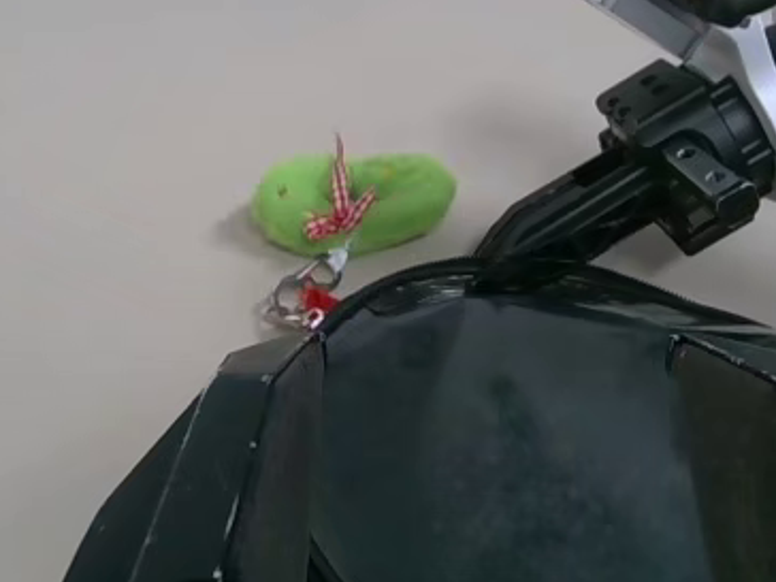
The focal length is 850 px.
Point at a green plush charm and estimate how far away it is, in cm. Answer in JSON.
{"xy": [310, 205], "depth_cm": 31.7}
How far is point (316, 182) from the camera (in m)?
0.325
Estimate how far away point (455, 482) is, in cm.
24.6
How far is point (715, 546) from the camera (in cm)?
9.0
